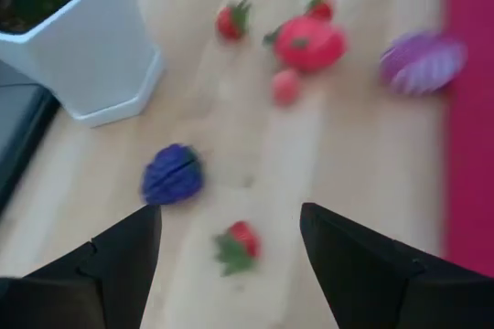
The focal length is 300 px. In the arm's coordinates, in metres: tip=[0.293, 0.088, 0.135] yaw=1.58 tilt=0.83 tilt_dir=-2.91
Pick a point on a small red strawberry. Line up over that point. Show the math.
Small red strawberry: at (237, 246)
Where the gripper would land: (263, 267)
Offset right in the image ~ -0.017 m
Offset up in the image ~ 0.012 m
Image right, in the arm's axes = (cos(yaw), sin(yaw)) = (cos(1.58), sin(1.58)) = (-0.009, 1.000)
Image up, in the arm's axes = (-sin(yaw), cos(yaw)) = (-1.000, -0.009)
Move = offset right * image right + offset up * image up = -0.017 * (-0.009, 1.000) + 0.012 * (-1.000, -0.009) = (-0.012, -0.017) m
Goal = tip + move = (0.293, 0.088) + (-0.012, -0.017) = (0.281, 0.071) m
Distance to move = sqrt((-0.012)**2 + (-0.017)**2) = 0.021 m
Lined up before moving (within 0.02 m)? 0.021 >= 0.02, so no
